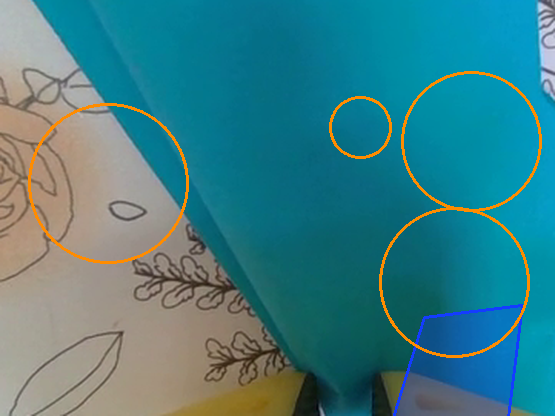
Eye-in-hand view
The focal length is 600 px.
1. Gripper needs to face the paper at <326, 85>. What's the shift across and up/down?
left 0.002 metres, up 0.049 metres
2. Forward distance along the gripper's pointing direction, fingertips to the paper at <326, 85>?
approximately 0.005 metres
